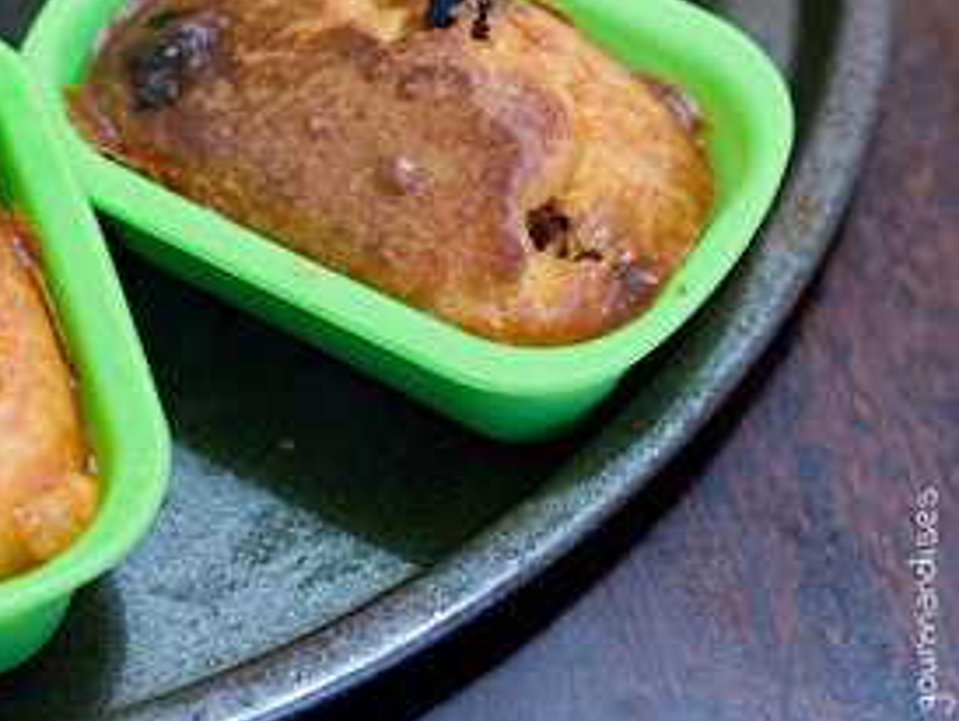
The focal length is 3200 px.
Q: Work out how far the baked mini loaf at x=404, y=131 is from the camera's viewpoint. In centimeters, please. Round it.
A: ~40cm.
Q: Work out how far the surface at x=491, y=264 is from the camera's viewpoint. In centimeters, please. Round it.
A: ~39cm.
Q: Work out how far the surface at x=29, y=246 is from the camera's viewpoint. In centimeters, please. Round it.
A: ~39cm.
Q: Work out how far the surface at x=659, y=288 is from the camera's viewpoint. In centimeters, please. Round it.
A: ~39cm.
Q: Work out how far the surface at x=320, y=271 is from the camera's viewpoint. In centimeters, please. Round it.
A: ~39cm.
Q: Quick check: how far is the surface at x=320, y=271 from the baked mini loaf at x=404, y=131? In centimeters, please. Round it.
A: ~2cm.
